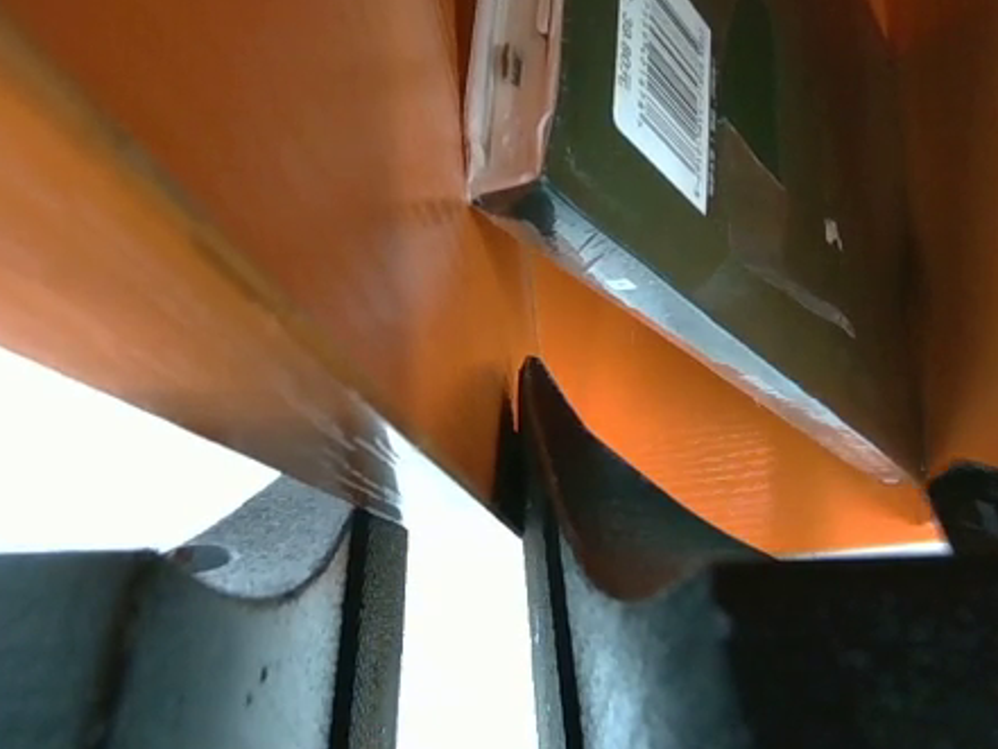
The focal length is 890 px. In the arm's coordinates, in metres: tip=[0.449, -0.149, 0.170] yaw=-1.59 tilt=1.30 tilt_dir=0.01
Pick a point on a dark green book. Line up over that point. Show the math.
Dark green book: at (686, 118)
Going straight down, the gripper lands at: (480, 368)
Offset right in the image: about 0.038 m
Offset up in the image: about 0.045 m
Image right, in the arm's axes = (cos(yaw), sin(yaw)) = (cos(-1.59), sin(-1.59)) = (-0.019, -1.000)
Image up, in the arm's axes = (-sin(yaw), cos(yaw)) = (1.000, -0.019)
Move = offset right * image right + offset up * image up = 0.038 * (-0.019, -1.000) + 0.045 * (1.000, -0.019) = (0.044, -0.039) m
New position = tip + move = (0.449, -0.149) + (0.044, -0.039) = (0.493, -0.188) m
Distance to move = sqrt(0.044^2 + (-0.039)^2) = 0.059 m
Already lined up (within 0.02 m)? 0.059 >= 0.02, so no
